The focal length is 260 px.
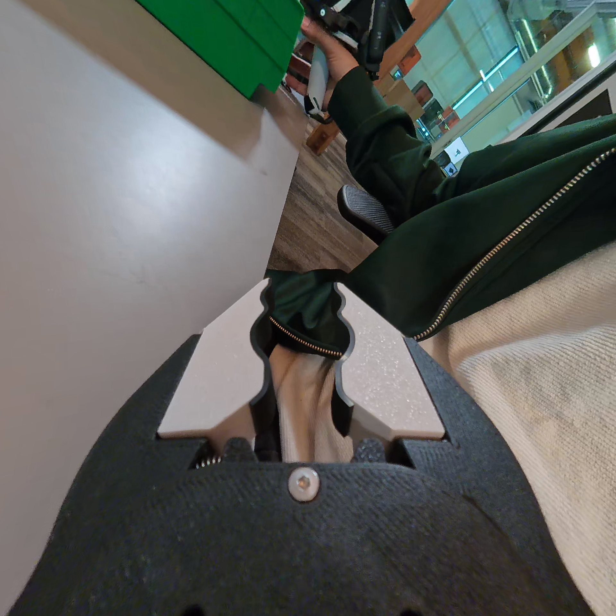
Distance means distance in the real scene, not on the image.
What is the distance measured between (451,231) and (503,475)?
245mm

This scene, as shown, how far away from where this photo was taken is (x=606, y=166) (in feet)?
0.620

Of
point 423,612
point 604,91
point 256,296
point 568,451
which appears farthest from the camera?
point 604,91

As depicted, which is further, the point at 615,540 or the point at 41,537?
the point at 615,540

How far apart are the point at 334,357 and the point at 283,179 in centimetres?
20.1

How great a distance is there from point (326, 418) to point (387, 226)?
0.917 feet

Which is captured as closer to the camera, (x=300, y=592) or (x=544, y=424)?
(x=300, y=592)

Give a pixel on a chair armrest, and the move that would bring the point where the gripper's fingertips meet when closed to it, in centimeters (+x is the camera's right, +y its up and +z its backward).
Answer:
(363,206), offset (7.6, 12.4, -20.1)

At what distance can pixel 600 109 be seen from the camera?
0.564m

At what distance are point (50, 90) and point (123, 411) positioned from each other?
19.1 centimetres

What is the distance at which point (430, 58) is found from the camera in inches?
182.40

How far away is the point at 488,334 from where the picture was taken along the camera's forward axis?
21.0cm

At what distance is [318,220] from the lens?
1992 mm

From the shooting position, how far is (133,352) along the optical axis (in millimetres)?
112

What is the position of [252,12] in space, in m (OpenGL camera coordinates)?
(-0.053, 0.284, -0.248)

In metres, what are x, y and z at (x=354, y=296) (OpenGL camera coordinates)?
(0.021, 0.005, -0.117)

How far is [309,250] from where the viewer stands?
1696 millimetres

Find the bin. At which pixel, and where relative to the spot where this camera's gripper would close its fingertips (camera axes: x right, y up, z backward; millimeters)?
(233, 39), offset (-76, 261, -113)

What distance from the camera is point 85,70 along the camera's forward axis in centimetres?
16.8
